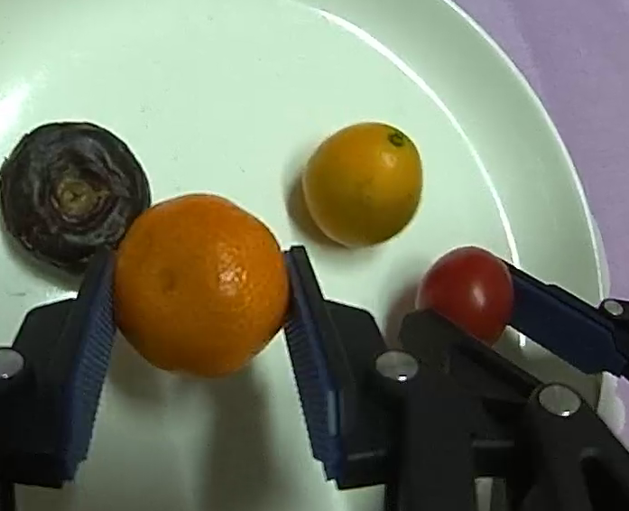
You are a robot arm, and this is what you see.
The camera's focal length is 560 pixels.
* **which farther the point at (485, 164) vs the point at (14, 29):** point at (485, 164)
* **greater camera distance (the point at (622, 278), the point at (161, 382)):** point at (622, 278)
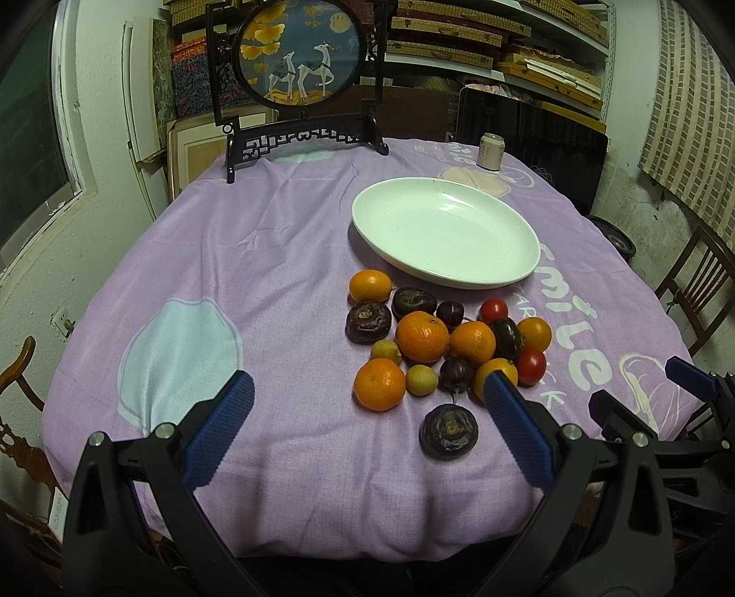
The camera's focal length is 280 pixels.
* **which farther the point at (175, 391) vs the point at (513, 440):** point at (175, 391)
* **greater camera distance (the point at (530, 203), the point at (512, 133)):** point at (512, 133)
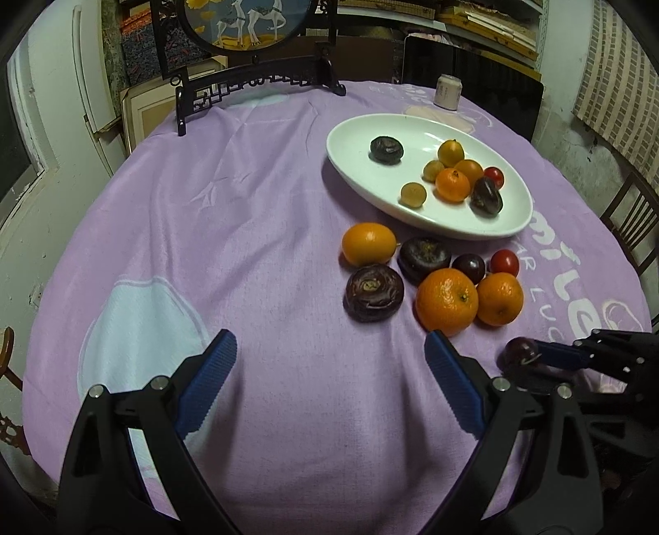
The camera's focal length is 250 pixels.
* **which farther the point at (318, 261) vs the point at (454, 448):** point at (318, 261)
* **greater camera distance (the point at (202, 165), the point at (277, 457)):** point at (202, 165)
